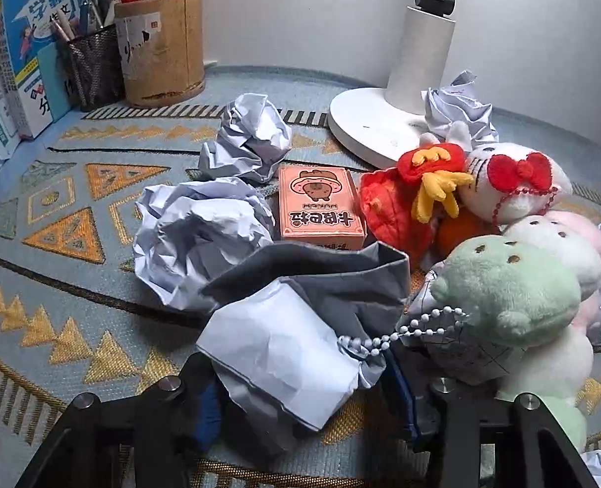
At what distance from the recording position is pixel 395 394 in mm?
81

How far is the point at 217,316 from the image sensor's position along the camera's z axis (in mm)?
80

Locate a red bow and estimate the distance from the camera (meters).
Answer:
[513, 182], 0.097 meters

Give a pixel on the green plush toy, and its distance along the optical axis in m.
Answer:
(507,293), 0.067 m

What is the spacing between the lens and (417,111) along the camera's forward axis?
249mm

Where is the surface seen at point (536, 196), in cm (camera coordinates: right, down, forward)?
(9.6, -2.0, 9.6)

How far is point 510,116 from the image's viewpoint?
0.967 ft

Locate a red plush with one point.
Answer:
(408, 204)

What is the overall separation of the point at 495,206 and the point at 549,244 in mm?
31

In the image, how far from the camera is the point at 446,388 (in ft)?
0.234

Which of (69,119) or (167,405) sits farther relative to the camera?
(69,119)

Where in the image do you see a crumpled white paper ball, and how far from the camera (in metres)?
(289, 352), 0.077 metres

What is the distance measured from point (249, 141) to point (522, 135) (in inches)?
13.61

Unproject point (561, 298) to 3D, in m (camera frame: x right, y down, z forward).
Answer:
(0.073, 0.015, 0.061)

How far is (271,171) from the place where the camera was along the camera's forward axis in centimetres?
18.8

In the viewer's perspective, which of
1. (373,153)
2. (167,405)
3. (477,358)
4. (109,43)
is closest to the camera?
(167,405)

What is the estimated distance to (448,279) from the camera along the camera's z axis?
8.7cm

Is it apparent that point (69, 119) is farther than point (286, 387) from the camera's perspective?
Yes

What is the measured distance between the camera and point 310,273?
3.61 inches

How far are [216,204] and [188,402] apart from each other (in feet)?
0.218

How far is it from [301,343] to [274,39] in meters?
0.330

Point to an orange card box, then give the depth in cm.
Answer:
(321,209), 15.2 cm
